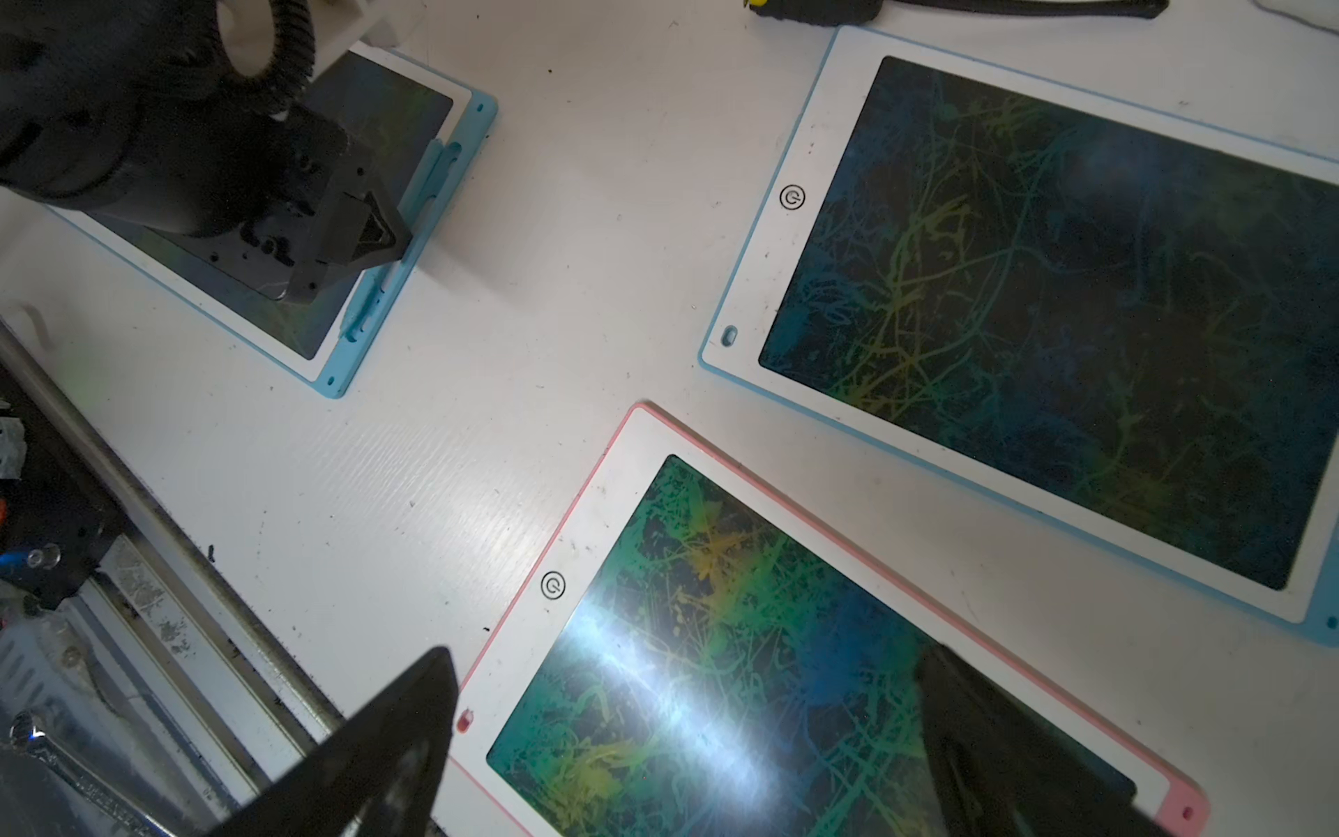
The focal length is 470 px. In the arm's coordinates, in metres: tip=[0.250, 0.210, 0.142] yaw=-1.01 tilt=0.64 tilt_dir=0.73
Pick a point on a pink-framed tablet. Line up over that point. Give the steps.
Pink-framed tablet: at (690, 690)
Spot straight below the gripper: (709, 578)
Error right in the image ≈ -0.009 m
Error up in the image ≈ -0.046 m
Image right, in the arm's axes = (cos(yaw), sin(yaw)) = (cos(-1.01), sin(-1.01)) = (0.532, -0.847)
Image up, in the arm's axes = (-sin(yaw), cos(yaw)) = (0.847, 0.532)
Move = error right × image right + error up × image up = -0.009 × (0.532, -0.847) + (-0.046) × (0.847, 0.532) = (-0.044, -0.017) m
Goal = tip + move = (0.250, 0.210) + (-0.044, -0.017) = (0.206, 0.193) m
Length of the move = √((-0.044)² + (-0.017)²) = 0.047 m
Lined up to begin with (within 0.02 m)? 0.047 ≥ 0.02, so no
